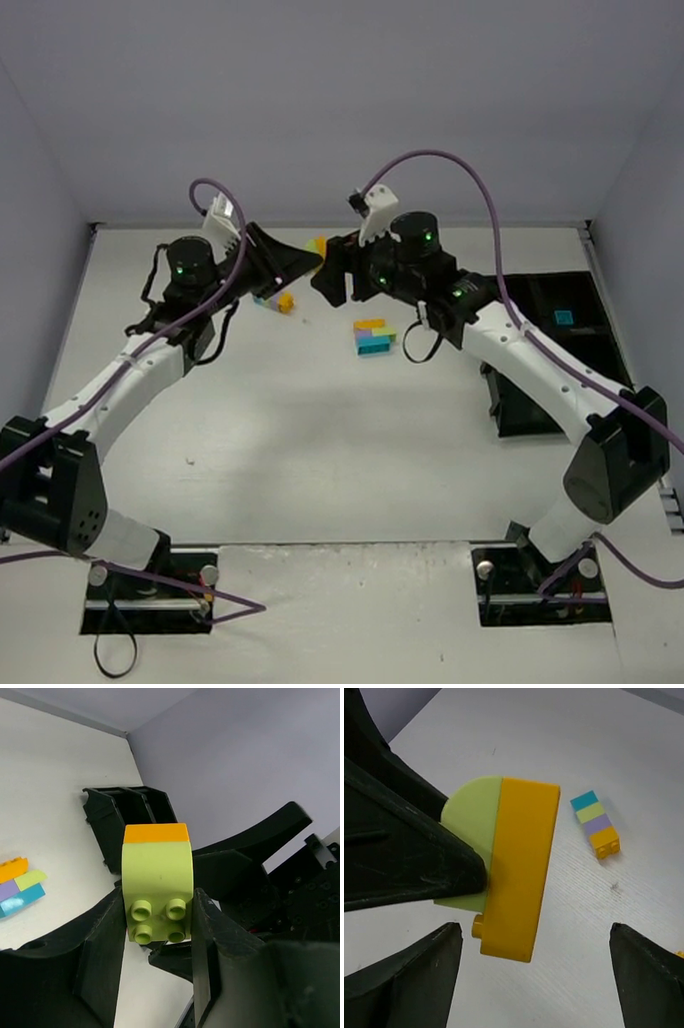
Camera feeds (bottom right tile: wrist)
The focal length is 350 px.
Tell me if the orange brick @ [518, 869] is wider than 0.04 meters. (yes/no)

No.

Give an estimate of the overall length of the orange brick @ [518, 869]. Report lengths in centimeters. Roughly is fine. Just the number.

6

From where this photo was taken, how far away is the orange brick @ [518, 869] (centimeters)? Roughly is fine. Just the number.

12

